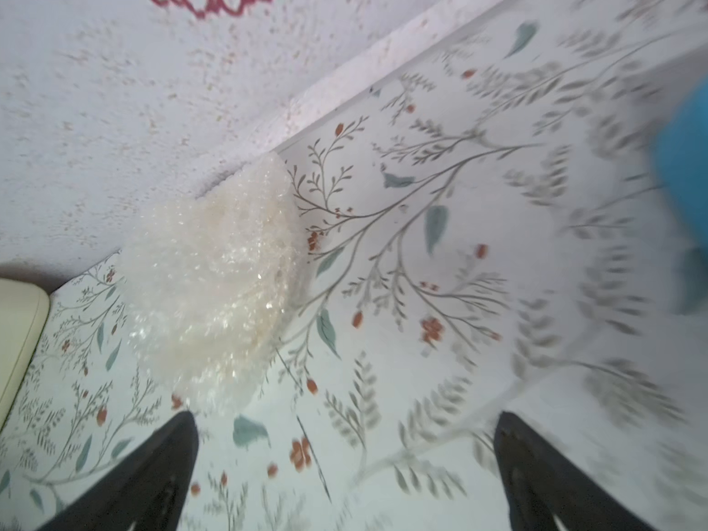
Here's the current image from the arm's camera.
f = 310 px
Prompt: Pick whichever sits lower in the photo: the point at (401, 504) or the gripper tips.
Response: the point at (401, 504)

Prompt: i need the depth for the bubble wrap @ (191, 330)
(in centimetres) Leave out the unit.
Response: 20.8

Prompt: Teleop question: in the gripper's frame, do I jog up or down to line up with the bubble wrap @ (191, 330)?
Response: down

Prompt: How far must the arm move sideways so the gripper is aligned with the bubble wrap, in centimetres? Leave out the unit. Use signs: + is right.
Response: -10.8

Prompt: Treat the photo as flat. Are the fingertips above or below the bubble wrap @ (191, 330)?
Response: below

